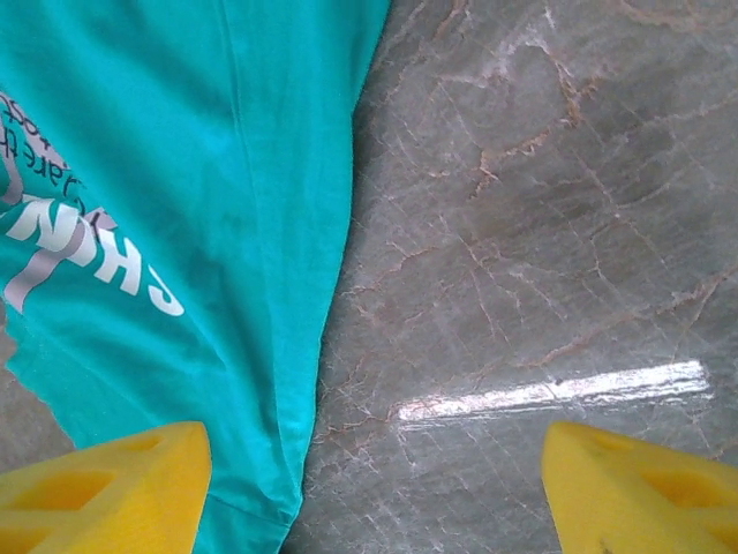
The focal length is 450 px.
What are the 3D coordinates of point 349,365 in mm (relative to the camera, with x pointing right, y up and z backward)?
(-10, -40, -199)

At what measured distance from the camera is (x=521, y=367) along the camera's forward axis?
0.163m

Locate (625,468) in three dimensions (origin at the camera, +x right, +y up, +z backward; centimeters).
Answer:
(3.9, -3.0, -7.0)

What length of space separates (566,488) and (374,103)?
0.129 m

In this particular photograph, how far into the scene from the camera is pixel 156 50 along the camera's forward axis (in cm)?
18.3

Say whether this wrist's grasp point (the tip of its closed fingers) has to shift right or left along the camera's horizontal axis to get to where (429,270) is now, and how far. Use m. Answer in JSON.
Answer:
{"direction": "right", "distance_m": 0.020}

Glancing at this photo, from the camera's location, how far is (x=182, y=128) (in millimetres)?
191

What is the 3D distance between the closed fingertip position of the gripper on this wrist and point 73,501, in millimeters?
53

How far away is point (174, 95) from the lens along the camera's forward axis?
0.186 metres

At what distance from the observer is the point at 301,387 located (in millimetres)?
207

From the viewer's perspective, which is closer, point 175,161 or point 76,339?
point 175,161

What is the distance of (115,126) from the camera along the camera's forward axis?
0.200 m

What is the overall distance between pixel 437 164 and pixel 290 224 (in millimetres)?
62

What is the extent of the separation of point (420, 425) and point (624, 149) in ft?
0.425

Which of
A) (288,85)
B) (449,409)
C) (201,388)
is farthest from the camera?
(201,388)

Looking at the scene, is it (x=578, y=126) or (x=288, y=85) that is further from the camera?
(x=288, y=85)

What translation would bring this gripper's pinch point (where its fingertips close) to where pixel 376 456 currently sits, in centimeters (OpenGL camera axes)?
(0.1, -5.0, -11.5)

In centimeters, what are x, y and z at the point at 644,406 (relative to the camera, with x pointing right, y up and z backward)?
(9.0, -4.4, -14.9)

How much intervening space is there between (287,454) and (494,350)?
0.124 m

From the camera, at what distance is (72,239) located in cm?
24.6

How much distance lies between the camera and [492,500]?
187 millimetres

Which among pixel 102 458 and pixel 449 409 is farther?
pixel 449 409

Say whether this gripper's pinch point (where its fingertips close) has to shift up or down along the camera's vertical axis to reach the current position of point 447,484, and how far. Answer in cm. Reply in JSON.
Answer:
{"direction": "down", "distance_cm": 5.6}

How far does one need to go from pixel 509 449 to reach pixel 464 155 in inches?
4.49

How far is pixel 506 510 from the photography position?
186 millimetres

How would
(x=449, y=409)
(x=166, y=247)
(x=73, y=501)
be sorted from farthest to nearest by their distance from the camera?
(x=166, y=247) → (x=449, y=409) → (x=73, y=501)

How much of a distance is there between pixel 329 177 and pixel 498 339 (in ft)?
0.280
